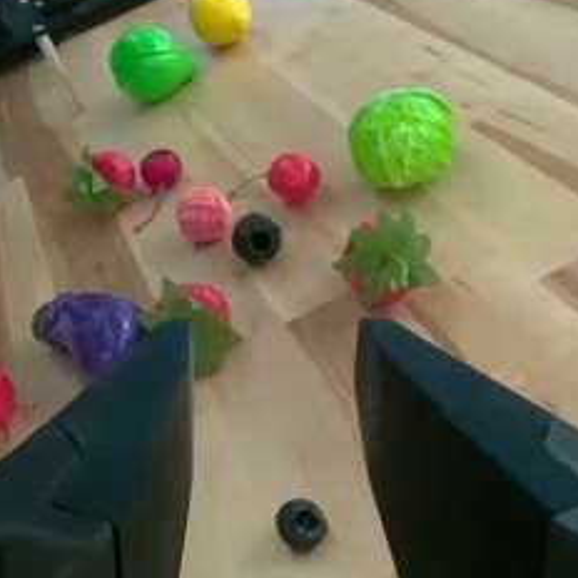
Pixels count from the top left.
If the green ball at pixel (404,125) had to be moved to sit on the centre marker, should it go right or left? left
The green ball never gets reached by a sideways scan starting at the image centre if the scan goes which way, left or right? left
